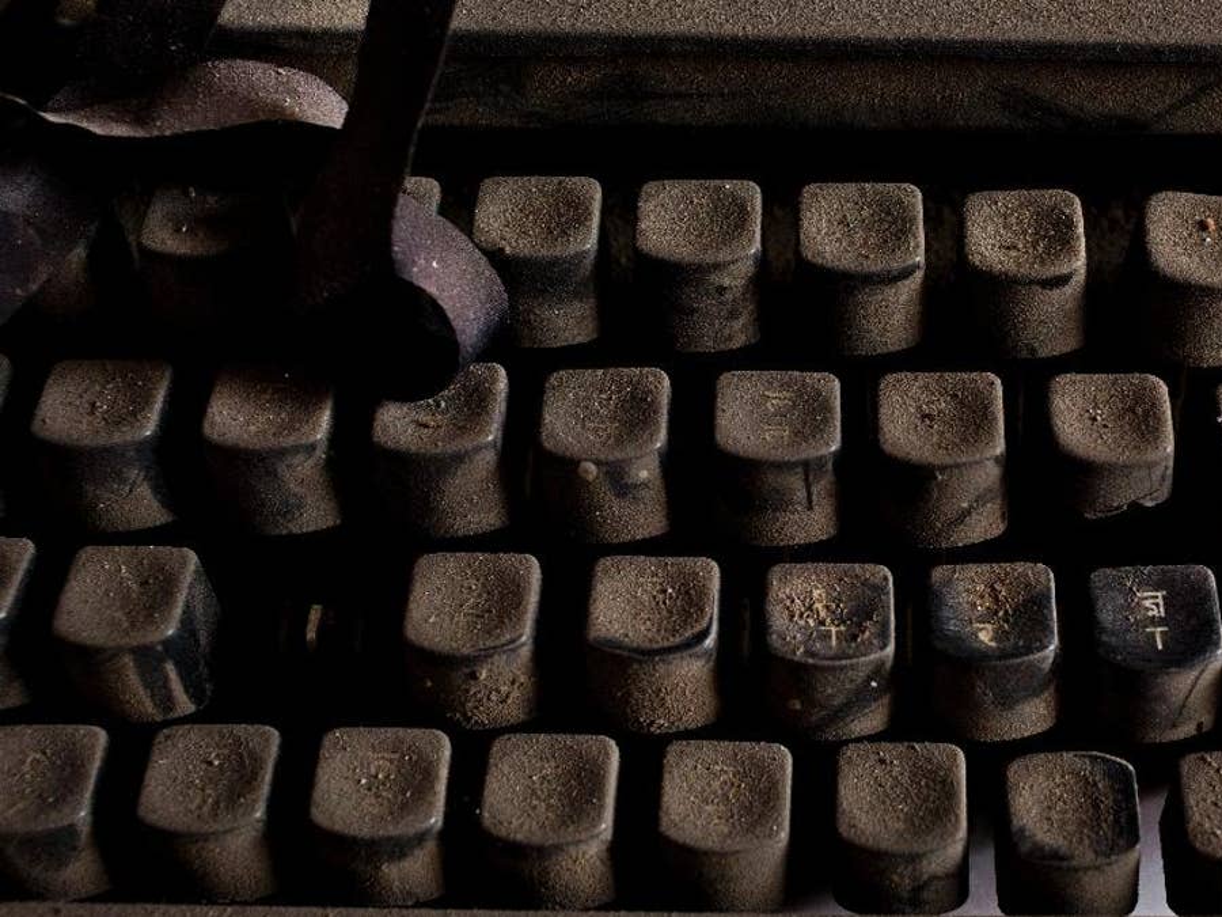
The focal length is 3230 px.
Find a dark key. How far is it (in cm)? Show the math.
Position in the image: (211, 810)
Edge pixels: (204, 727), (219, 900)
Size in pixels = √((219 − 204)² + (900 − 727)²) = 174 px
True size ≈ 1.8 cm
Distance = focal length × true size ÷ size in pixels = 3230 × 1.8 ÷ 174 = 33.4 cm
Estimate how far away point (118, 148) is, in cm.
33.6
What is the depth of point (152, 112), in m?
0.33
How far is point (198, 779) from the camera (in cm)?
33.6
